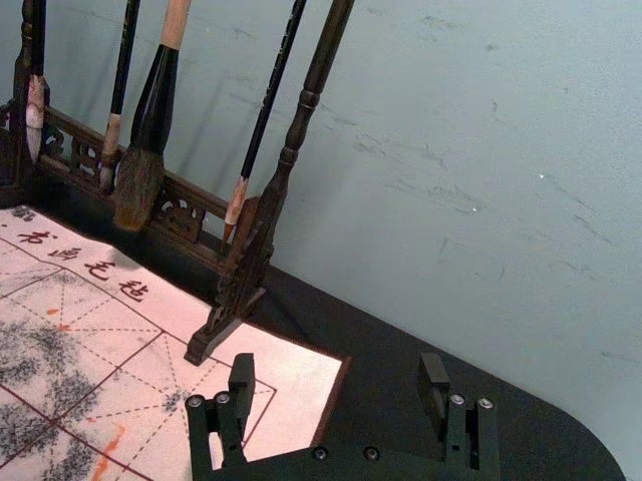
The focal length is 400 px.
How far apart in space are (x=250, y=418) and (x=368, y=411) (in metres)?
0.098

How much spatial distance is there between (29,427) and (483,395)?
0.360 meters

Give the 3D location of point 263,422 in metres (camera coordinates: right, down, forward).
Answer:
(-0.038, 0.125, 0.270)

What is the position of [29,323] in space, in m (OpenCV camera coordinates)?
(-0.200, 0.057, 0.271)

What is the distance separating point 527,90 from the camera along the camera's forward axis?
33.2 cm

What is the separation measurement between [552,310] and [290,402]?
0.880ft

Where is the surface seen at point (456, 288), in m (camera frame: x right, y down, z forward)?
(0.140, 0.048, 0.398)

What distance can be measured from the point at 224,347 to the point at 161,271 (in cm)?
10.6

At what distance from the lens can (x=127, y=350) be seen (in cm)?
28.2

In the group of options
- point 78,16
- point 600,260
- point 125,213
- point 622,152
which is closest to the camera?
point 125,213

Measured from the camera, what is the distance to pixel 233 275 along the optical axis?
11.30 inches

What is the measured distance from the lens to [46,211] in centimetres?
38.7

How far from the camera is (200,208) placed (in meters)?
0.312

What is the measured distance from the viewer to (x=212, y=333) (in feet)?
0.980

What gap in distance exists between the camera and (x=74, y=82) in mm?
457

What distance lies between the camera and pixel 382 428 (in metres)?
0.303

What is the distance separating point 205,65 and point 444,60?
0.238 meters

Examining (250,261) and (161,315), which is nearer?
(250,261)

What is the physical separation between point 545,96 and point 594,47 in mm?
47

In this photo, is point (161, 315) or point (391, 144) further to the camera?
point (391, 144)

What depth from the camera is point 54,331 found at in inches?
10.73

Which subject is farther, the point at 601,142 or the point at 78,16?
the point at 78,16

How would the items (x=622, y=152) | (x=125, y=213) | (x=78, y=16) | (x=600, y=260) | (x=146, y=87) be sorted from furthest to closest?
(x=78, y=16) → (x=600, y=260) → (x=622, y=152) → (x=125, y=213) → (x=146, y=87)
